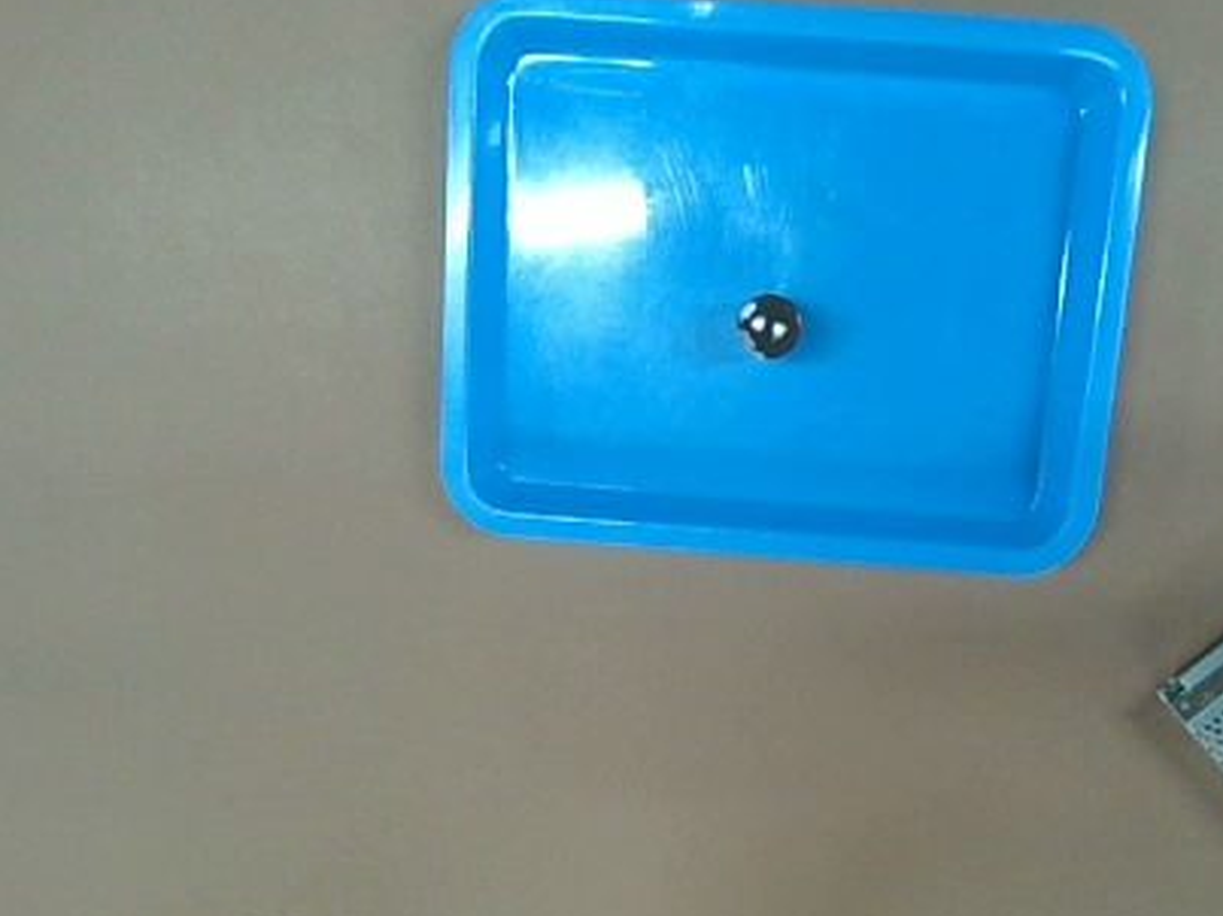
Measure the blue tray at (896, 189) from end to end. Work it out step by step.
Physical size: about 33.1 cm
Opposite edges: (447, 257), (1125, 304)
Size in the image = sqrt((1125 - 447)^2 + (304 - 257)^2) = 680 px
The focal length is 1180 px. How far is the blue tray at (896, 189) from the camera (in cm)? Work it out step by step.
Depth = focal length * physical size / size in the image = 1180 * 33.1 / 680 = 57.4 cm
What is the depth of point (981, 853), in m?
0.664
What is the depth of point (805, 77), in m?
0.576
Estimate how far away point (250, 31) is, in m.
0.578
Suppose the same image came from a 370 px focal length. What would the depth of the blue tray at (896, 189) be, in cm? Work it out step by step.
Depth = focal length * physical size / size in the image = 370 * 33.1 / 680 = 18.0 cm
